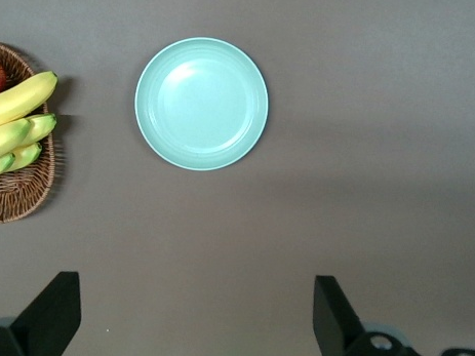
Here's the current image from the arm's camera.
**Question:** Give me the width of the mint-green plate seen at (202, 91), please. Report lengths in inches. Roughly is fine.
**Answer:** I'd put it at 8 in.

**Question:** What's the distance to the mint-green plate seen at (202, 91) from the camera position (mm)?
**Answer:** 611 mm, roughly.

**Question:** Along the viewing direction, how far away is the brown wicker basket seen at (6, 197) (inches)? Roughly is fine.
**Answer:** About 25 in.

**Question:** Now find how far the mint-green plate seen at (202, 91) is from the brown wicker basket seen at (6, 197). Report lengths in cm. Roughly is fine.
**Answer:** Straight line: 36 cm.

